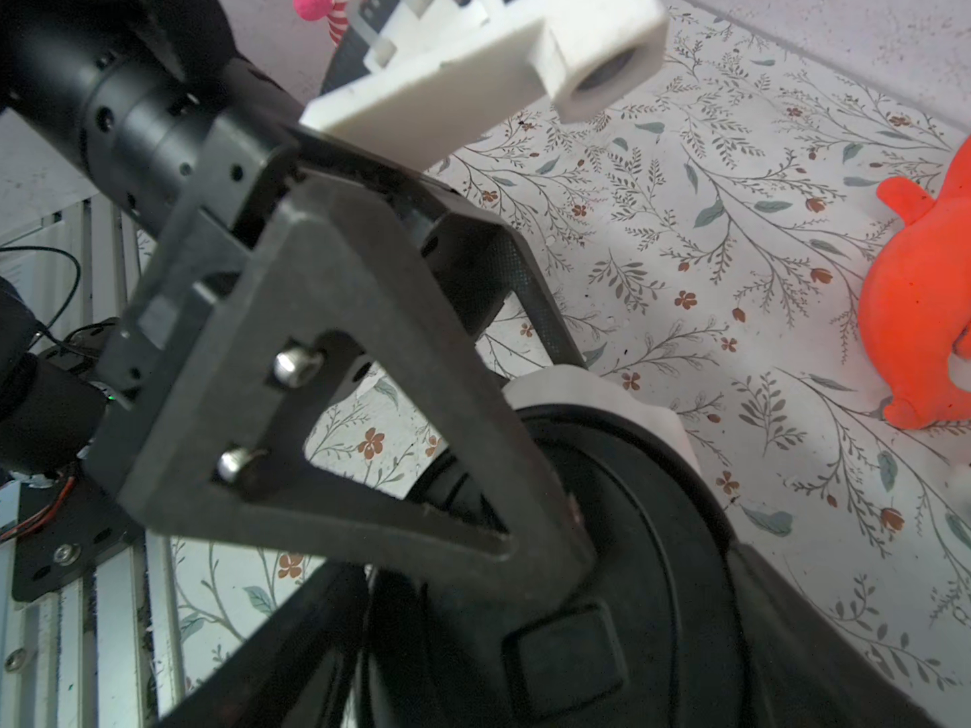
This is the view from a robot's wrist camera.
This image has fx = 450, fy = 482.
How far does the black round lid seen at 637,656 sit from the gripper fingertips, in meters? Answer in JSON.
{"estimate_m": 0.022}
